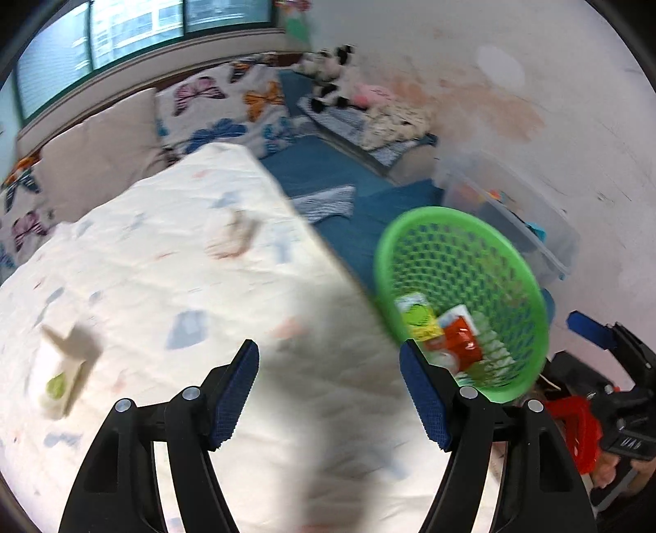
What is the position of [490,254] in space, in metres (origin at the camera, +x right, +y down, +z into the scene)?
(0.263, -0.040, 0.345)

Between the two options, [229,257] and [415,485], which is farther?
[229,257]

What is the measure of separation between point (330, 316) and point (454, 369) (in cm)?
24.0

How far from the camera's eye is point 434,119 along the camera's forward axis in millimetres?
803

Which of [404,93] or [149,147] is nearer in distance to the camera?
[149,147]

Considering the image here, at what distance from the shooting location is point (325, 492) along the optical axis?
142mm

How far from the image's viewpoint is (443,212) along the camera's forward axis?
1.080 feet

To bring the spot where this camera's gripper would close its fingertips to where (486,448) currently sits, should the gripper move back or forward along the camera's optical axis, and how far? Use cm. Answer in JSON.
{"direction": "back", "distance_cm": 8.4}

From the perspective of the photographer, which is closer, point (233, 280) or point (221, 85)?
point (233, 280)

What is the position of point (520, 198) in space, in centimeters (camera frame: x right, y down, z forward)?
(66.4, -27.6, 64.8)

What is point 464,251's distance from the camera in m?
0.371

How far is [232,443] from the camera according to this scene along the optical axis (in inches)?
6.27

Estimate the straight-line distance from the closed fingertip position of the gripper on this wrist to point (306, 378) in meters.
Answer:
0.083

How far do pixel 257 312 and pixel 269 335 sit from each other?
26 millimetres

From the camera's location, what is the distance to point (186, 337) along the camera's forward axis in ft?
0.680

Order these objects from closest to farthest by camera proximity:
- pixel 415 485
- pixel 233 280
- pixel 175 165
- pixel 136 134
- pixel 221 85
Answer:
pixel 415 485, pixel 233 280, pixel 175 165, pixel 136 134, pixel 221 85

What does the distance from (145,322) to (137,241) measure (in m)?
0.133

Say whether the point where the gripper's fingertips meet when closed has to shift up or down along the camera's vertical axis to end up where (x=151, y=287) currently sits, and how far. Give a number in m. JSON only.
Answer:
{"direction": "up", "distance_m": 0.025}

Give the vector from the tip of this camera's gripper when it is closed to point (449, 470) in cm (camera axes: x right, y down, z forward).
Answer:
(3.1, 1.3, -8.6)

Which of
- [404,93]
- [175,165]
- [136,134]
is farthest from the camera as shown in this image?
[404,93]

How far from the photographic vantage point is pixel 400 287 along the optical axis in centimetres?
45.1

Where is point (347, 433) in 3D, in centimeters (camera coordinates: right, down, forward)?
(1.6, 12.1, 17.2)

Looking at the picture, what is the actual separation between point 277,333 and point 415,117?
95.8 centimetres

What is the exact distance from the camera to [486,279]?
36.7 centimetres

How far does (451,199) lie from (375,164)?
0.403m

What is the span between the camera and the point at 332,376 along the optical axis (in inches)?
7.84

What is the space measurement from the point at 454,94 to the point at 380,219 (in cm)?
59.7
